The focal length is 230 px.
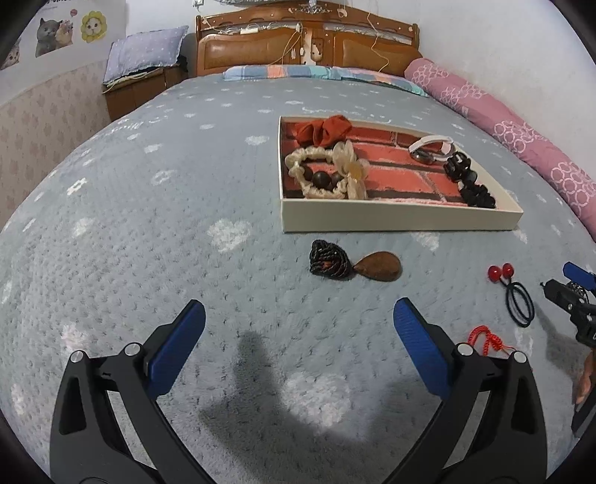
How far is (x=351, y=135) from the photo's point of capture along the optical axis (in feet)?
1.20

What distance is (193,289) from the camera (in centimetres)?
15.4

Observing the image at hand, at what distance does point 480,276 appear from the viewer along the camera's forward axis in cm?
16.9

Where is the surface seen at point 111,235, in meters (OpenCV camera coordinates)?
(-0.196, -0.002, 0.183)

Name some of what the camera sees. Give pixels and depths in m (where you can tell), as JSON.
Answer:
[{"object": "shallow tray", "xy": [395, 220], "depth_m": 0.195}, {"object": "brown pendant", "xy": [352, 265], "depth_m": 0.177}, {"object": "pink bolster", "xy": [514, 130]}]

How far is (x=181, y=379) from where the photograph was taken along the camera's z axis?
108 mm

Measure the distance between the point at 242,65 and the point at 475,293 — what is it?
1.78 metres

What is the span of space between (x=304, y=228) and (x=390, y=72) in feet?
5.92

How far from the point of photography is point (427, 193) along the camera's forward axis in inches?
10.24

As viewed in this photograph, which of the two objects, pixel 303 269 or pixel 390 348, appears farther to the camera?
pixel 303 269

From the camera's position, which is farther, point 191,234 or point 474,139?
point 474,139

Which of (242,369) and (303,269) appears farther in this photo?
(303,269)

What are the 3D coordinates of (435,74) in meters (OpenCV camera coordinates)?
(0.923, -1.093, 1.043)

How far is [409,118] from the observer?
1.885ft

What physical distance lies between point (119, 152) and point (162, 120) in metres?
0.20

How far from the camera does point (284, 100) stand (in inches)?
23.59

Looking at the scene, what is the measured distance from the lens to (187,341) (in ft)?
0.28

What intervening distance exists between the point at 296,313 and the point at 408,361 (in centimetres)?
8.3
